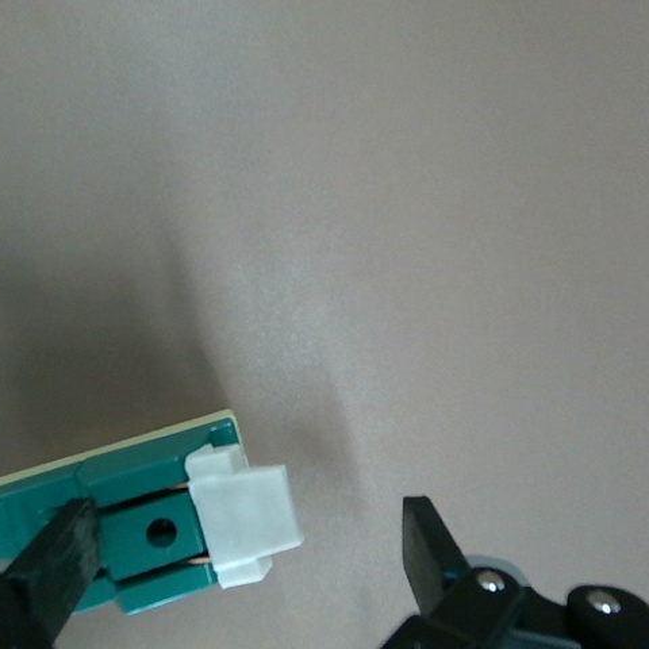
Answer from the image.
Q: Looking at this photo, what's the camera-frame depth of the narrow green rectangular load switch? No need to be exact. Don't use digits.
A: one hundred fifty-three millimetres
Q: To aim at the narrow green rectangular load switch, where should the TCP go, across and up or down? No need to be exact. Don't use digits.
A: left: twenty-five millimetres and up: fourteen millimetres
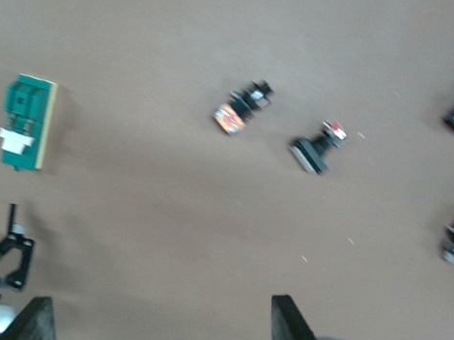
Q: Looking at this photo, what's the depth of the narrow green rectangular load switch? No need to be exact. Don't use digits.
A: four hundred fifty-seven millimetres
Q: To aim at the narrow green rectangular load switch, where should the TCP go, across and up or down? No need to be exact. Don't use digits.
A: left: one hundred seventy-five millimetres and up: one hundred twenty-one millimetres
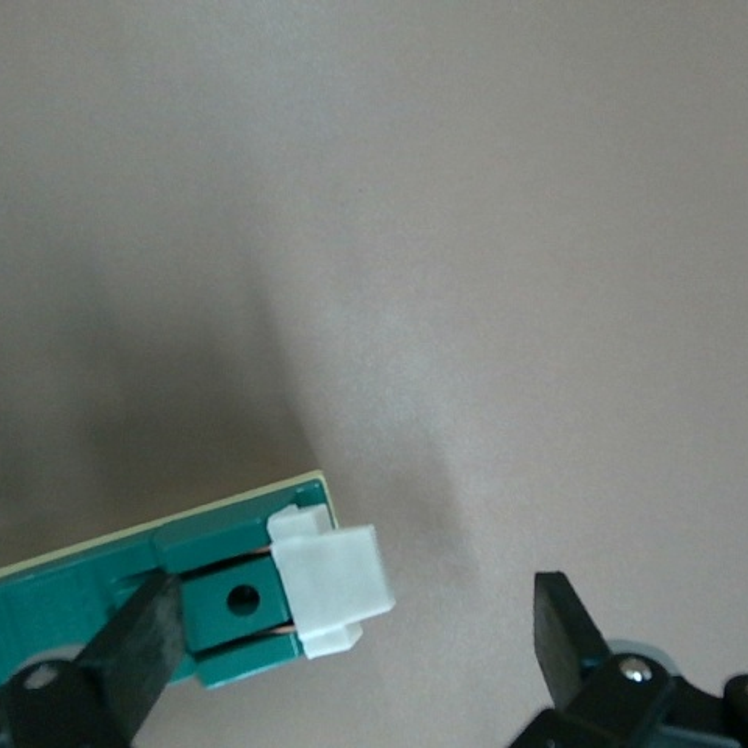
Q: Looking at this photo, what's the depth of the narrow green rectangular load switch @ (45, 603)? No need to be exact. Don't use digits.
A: one hundred seventy-one millimetres
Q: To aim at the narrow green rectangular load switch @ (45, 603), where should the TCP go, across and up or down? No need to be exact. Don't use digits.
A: left: ninety millimetres and down: six millimetres
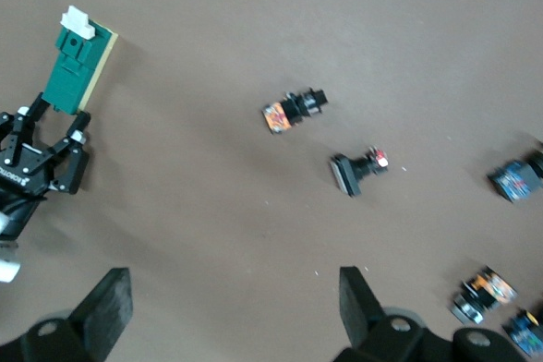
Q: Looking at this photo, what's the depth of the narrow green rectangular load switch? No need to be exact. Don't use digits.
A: four hundred twenty-two millimetres
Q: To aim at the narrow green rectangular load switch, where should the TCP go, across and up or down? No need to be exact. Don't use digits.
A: left: one hundred ninety-one millimetres and up: one hundred fifty-seven millimetres
